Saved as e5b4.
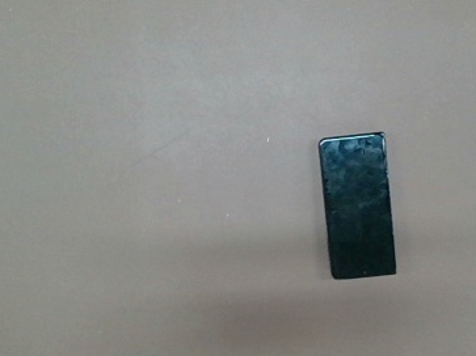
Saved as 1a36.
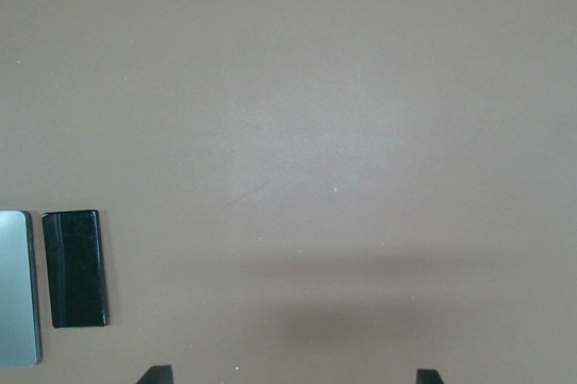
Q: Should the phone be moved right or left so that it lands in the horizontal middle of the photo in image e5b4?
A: left
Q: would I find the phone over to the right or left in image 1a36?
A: left
